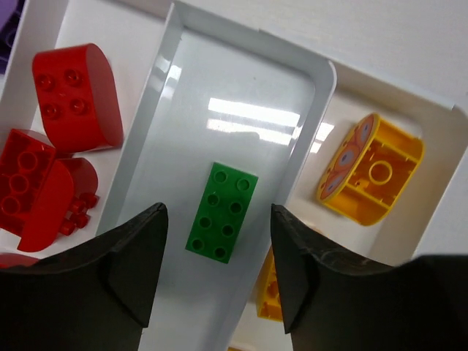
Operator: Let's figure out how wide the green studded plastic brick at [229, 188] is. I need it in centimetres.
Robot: Somewhere near 3.1 centimetres.
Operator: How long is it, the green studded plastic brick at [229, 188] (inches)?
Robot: Maybe 2.5 inches.
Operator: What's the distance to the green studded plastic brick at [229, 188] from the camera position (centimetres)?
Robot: Around 19.0 centimetres.
